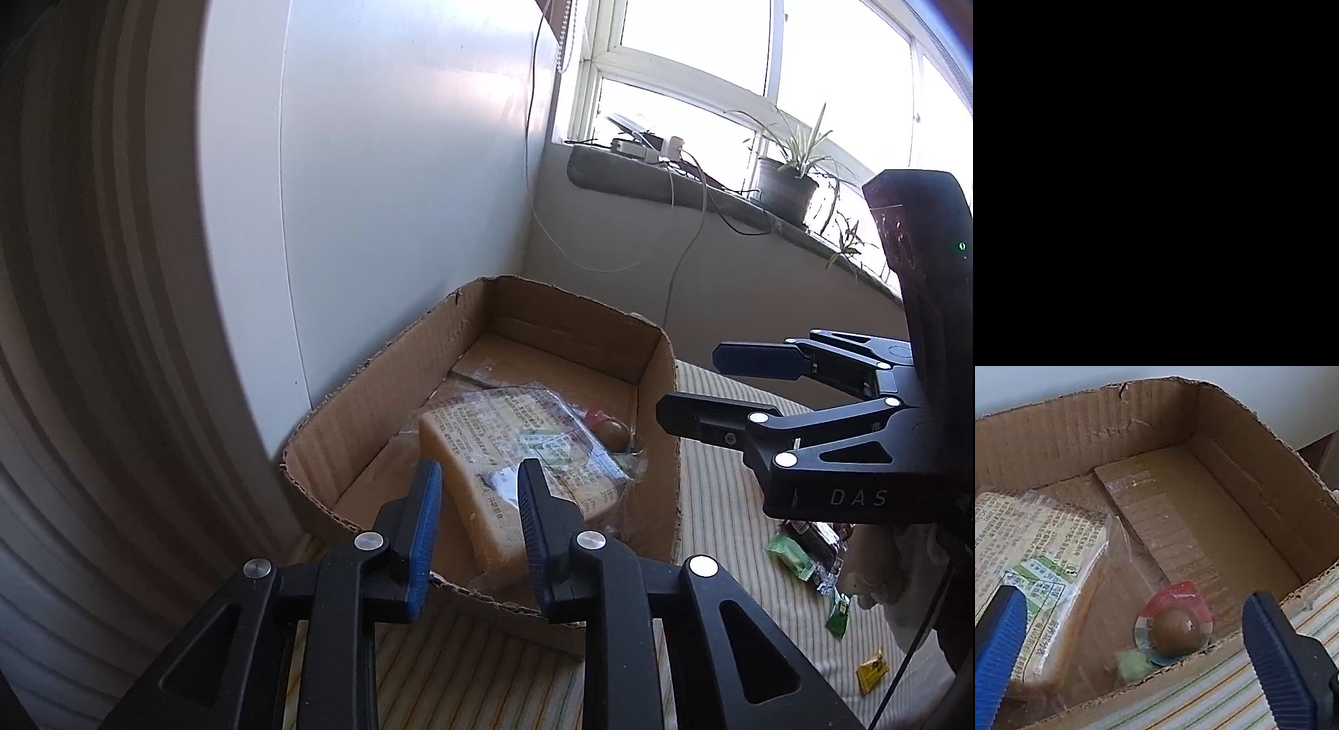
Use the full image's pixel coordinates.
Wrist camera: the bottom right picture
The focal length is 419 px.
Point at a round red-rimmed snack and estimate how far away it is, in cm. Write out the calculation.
Position in the image: (1171, 624)
Edges: (1136, 644), (1206, 605)
Apparent span = sqrt((1206 - 1136)**2 + (644 - 605)**2) = 80 px
Real span ~ 4.1 cm
Distance = focal length * real span / apparent span = 419 * 4.1 / 80 = 21.5 cm
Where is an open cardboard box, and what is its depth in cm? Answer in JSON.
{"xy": [1264, 439], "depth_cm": 24.8}
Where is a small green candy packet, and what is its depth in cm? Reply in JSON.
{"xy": [1132, 663], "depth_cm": 19.4}
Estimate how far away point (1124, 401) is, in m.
0.277
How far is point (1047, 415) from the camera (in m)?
0.255
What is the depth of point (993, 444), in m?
0.247
